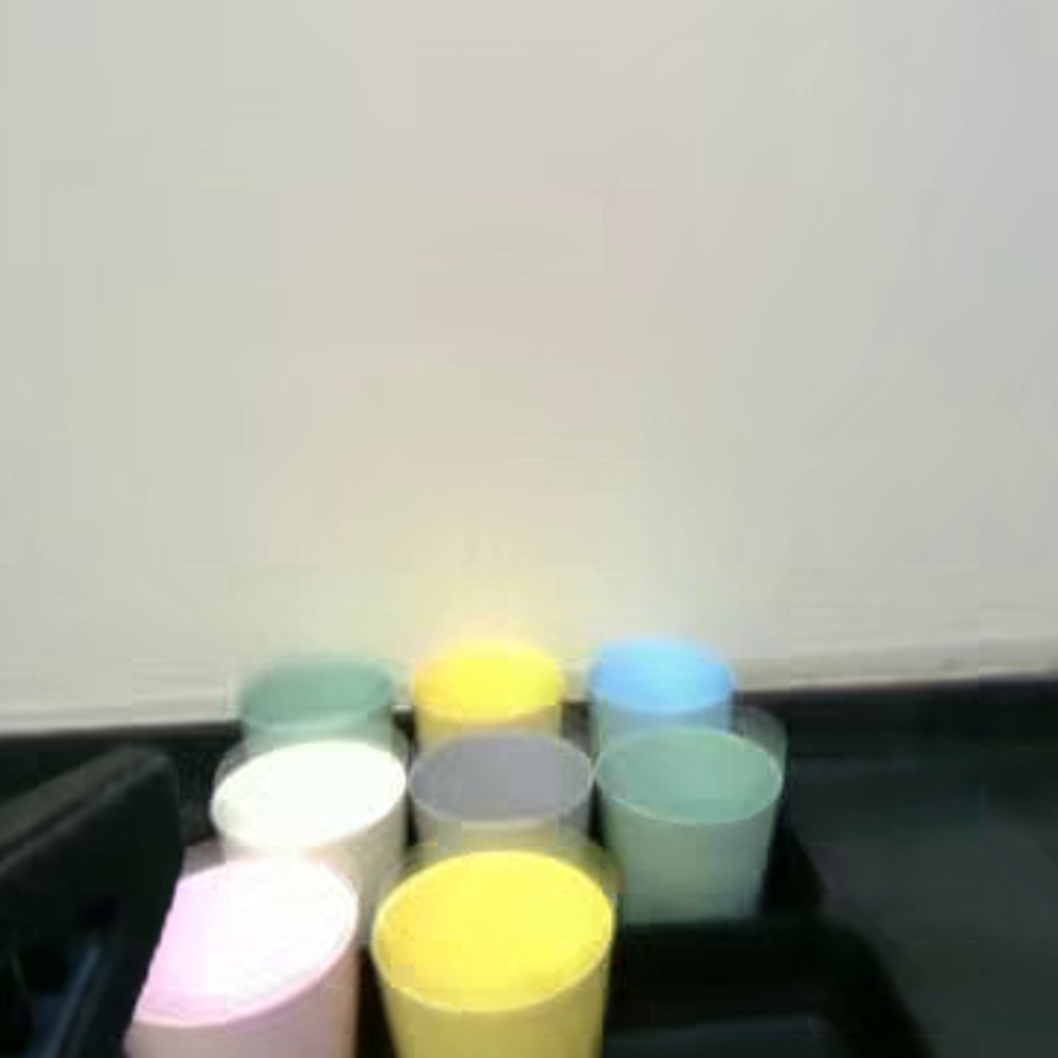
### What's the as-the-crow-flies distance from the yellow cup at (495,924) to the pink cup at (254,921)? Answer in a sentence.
The segment joining the yellow cup at (495,924) and the pink cup at (254,921) has a length of 0.081 m.

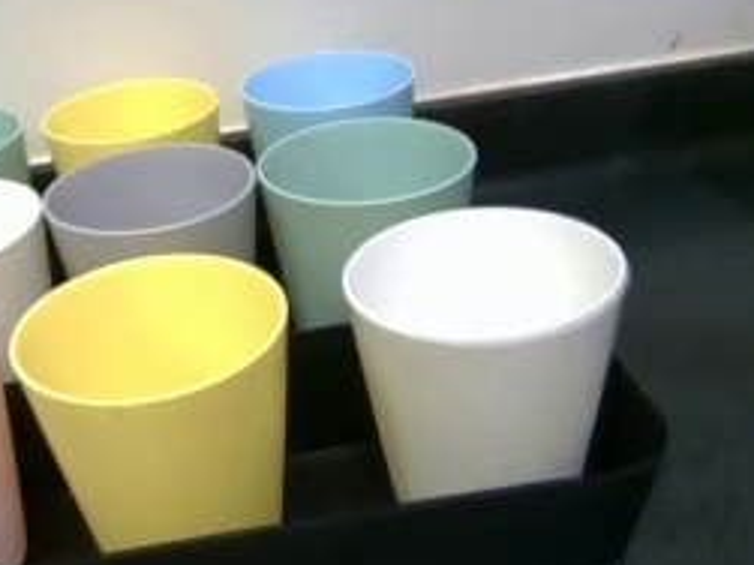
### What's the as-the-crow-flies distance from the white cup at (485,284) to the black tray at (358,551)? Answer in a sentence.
The segment joining the white cup at (485,284) and the black tray at (358,551) has a length of 0.087 m.

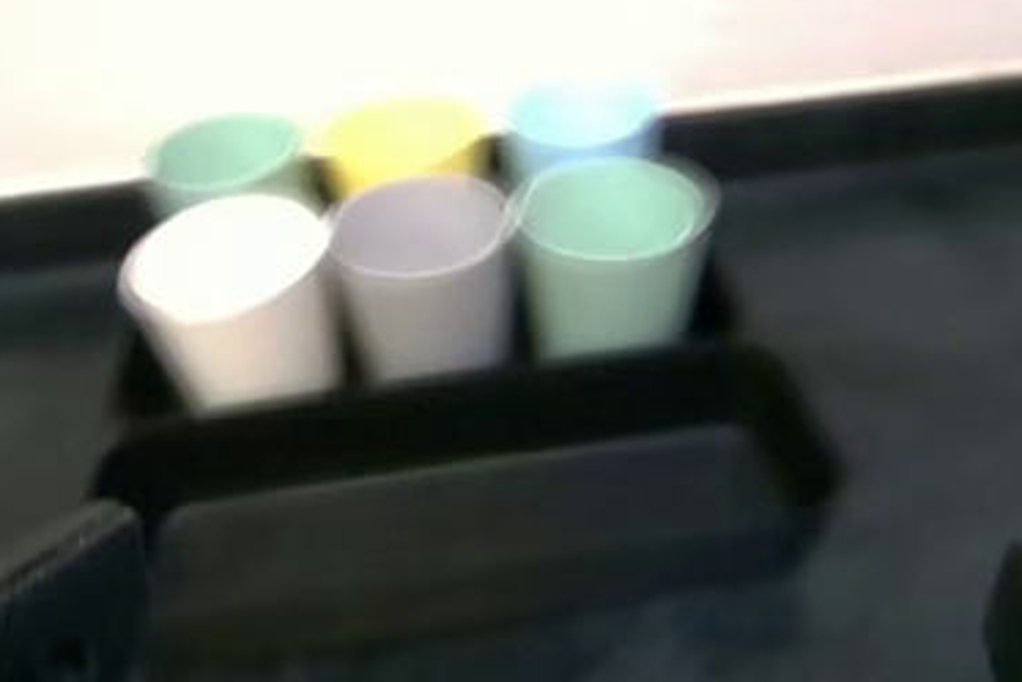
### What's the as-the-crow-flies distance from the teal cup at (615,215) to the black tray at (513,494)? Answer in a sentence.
The segment joining the teal cup at (615,215) and the black tray at (513,494) has a length of 0.125 m.

